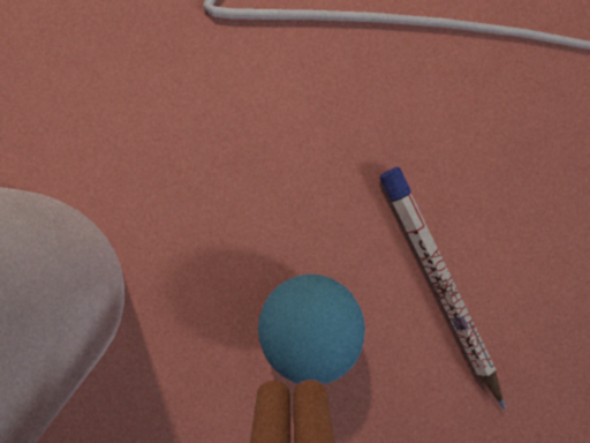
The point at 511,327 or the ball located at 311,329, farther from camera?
the point at 511,327
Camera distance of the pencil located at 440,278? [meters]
~0.171 m
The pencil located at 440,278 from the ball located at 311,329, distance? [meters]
~0.080 m
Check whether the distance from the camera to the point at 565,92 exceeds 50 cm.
no
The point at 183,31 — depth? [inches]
~6.0 in
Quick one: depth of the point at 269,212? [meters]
~0.162 m
